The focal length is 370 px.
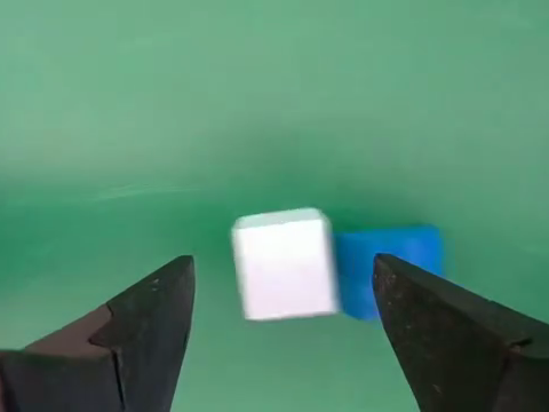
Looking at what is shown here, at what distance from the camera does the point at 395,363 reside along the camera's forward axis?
152 mm

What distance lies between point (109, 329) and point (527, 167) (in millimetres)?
150

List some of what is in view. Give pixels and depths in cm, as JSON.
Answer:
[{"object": "pale mint cube", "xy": [281, 263], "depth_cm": 11.8}, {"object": "blue cube", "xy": [360, 260], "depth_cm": 12.9}]

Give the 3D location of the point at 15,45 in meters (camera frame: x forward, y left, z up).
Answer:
(0.129, 0.096, 0.059)

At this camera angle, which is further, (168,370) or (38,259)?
(38,259)

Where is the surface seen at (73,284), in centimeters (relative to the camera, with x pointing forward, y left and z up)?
(14.2, 8.1, -3.2)

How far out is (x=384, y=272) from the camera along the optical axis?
0.099 m

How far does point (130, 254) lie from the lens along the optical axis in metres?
0.142

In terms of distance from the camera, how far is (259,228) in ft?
0.387

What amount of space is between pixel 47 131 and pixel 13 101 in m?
0.017

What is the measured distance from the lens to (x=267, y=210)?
5.56 inches

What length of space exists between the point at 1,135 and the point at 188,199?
0.075 m

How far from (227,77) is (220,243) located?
0.062 metres

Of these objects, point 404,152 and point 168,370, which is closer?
point 168,370

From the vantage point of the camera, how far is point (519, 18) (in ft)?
0.444

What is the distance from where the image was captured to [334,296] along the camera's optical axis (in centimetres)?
12.4

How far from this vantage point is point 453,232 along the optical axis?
0.477ft
